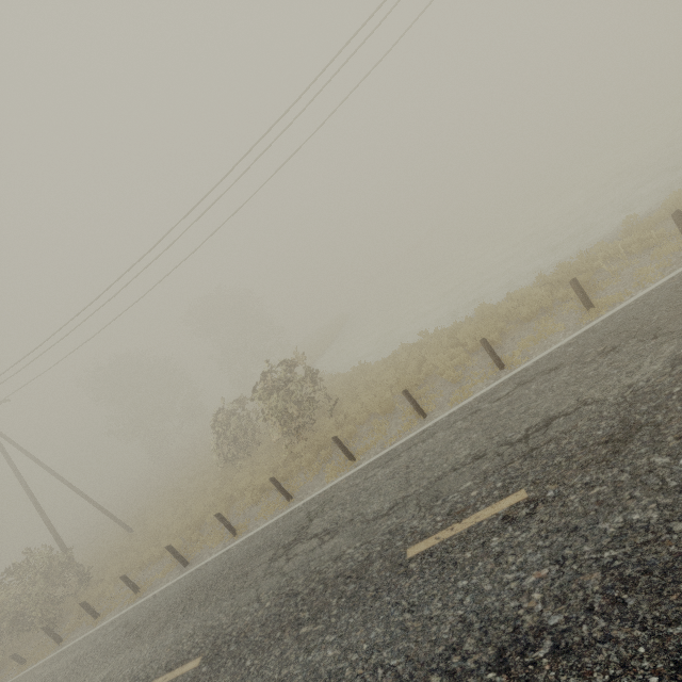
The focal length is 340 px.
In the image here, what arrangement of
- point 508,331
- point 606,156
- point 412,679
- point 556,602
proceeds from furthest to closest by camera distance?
point 606,156, point 508,331, point 412,679, point 556,602

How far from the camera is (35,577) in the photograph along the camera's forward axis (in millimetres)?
16578

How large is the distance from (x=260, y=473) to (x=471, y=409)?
954cm

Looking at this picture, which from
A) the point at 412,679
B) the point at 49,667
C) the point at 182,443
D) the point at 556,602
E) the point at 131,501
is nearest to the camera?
the point at 556,602

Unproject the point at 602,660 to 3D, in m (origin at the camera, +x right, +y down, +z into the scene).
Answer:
(2.52, 3.08, 3.29)

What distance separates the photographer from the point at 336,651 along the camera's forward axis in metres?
5.19

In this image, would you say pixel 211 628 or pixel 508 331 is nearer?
pixel 211 628

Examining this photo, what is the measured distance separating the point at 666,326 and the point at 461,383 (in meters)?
4.78

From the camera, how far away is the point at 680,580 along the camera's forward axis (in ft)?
11.1

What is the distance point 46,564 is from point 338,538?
19376mm

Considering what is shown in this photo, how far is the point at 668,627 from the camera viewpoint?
3.18 m

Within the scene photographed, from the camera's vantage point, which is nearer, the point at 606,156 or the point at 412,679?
the point at 412,679

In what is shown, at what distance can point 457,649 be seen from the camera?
4.15 metres

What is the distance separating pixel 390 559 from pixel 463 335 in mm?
7802

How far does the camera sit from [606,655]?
3.29m

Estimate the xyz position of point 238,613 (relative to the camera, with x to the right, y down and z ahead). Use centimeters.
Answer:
(-228, 603, 755)

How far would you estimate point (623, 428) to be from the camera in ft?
16.7

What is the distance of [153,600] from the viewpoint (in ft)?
36.8

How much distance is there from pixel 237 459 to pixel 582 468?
17.1 metres

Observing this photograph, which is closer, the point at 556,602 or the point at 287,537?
the point at 556,602

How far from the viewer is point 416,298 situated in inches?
1074
